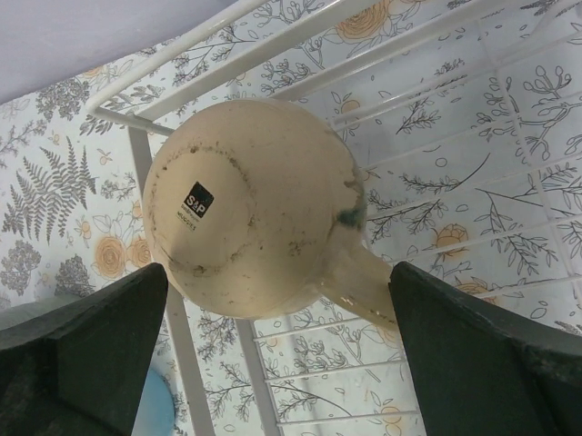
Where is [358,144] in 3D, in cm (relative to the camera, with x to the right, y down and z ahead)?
(4.5, -4.9, 26.3)

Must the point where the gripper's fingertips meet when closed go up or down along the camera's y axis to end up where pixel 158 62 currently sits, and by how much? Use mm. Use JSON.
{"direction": "up", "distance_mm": 81}

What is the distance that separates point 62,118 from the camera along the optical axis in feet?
1.27

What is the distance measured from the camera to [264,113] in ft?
0.48

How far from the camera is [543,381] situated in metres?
0.06

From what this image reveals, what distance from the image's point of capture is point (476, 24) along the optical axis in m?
0.23

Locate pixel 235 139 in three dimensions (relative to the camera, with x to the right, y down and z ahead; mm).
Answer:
(-20, -29, 143)

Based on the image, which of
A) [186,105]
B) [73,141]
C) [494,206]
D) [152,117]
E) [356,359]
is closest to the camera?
[152,117]

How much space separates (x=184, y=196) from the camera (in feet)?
0.49

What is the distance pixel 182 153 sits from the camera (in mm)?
150

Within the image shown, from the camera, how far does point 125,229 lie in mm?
349

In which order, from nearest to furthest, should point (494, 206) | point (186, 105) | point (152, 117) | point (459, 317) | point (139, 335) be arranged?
point (459, 317) < point (139, 335) < point (152, 117) < point (494, 206) < point (186, 105)

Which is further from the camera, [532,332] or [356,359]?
[356,359]

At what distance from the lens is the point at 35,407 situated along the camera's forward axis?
0.07m

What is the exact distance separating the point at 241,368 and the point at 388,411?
11.1 centimetres

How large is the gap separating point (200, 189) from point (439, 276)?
16.3 centimetres

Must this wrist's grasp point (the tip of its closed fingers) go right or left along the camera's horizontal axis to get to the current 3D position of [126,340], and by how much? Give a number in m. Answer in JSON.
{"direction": "left", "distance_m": 0.042}

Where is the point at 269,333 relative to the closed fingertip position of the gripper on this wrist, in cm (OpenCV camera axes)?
(-1.1, 6.5, 13.9)

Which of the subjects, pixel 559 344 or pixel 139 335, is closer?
pixel 559 344

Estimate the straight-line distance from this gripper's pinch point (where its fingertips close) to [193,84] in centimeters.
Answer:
10.4

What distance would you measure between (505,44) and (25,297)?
1.577 ft

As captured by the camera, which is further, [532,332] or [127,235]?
[127,235]

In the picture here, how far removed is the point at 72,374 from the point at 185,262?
70 mm

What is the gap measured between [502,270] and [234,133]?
176 millimetres

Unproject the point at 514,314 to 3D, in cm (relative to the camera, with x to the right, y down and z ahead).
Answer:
(5.2, 2.2, 9.2)

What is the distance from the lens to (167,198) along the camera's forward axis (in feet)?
0.50

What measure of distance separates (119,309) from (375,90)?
214mm
